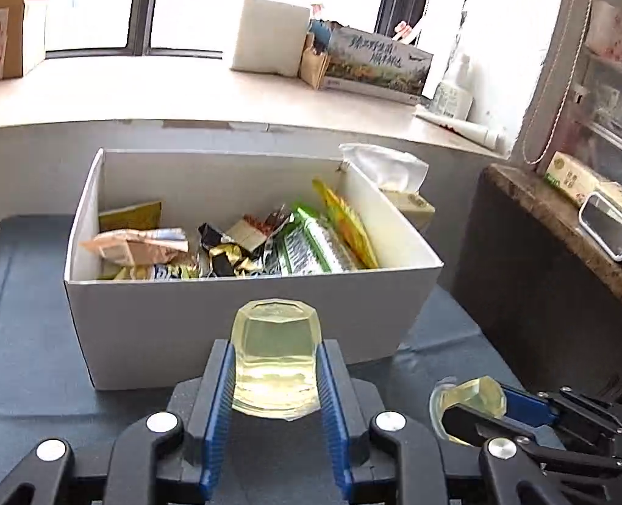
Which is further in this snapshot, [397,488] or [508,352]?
[508,352]

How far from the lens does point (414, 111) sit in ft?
2.79

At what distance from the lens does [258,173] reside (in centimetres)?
41.4

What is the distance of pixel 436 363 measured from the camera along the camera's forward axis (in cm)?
37.6

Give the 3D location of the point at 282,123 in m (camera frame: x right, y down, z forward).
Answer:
(-0.038, -0.176, 0.491)

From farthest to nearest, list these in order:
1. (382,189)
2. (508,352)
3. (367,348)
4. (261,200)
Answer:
(508,352)
(382,189)
(261,200)
(367,348)

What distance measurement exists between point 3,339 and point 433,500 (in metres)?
0.36

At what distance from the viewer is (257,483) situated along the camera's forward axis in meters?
0.23

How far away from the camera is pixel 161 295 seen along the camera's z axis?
216 millimetres

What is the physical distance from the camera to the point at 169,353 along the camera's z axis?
0.25 metres

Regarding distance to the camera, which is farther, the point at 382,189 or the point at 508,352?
the point at 508,352

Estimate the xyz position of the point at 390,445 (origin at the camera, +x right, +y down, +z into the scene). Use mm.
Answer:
(19, 43, 75)

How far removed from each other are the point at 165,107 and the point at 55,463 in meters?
0.49

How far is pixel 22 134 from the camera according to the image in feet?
1.11

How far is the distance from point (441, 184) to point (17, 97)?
75.8cm

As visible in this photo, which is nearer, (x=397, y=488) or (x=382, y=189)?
(x=397, y=488)

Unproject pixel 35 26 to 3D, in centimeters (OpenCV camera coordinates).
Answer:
(-56.9, -48.8, 52.4)

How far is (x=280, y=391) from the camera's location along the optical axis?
0.12 m

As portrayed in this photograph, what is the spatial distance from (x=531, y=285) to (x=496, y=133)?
2.344ft

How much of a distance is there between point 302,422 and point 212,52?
3.039ft

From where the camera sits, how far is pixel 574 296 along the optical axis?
1.01m

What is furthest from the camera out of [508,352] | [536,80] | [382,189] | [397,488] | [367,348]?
[508,352]

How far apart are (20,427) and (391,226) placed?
38.2cm
